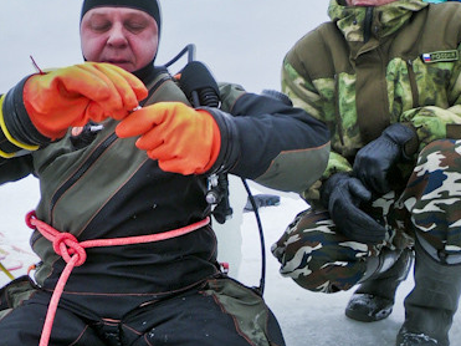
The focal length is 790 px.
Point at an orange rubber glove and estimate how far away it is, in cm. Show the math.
Location: (80, 96)
Opposite edges: (25, 106), (144, 86)
Apparent size = √((144 - 25)² + (106 - 86)²) = 121 px
Actual size ≈ 22.6 cm
Distance = focal length × actual size / apparent size = 790 × 22.6 / 121 = 147.6 cm
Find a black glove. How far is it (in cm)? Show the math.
Location: (383, 157)
Opposite edges: (364, 184), (405, 126)
Apparent size = √((405 - 364)² + (184 - 126)²) = 71 px
Actual size ≈ 15.9 cm
Distance = focal length × actual size / apparent size = 790 × 15.9 / 71 = 176.9 cm
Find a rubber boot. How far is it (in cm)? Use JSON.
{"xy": [431, 309], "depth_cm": 173.8}
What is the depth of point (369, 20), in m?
1.865
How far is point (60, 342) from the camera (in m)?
1.518
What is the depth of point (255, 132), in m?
1.546
